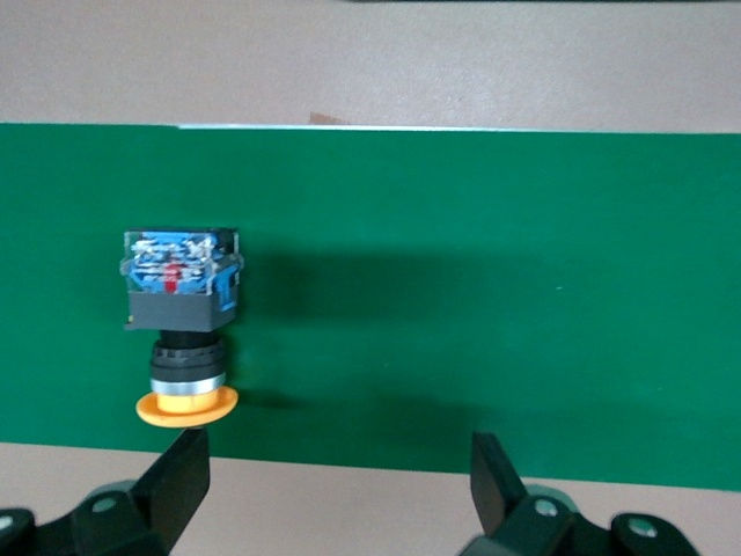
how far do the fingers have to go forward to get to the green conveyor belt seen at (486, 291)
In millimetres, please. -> 25
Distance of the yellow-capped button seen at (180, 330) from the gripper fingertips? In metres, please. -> 0.07
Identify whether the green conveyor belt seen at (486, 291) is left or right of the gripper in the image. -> right
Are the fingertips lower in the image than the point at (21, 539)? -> no
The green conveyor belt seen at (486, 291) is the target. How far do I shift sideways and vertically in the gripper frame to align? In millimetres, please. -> 57 to the right and 52 up
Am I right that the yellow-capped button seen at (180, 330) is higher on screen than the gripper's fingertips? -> yes
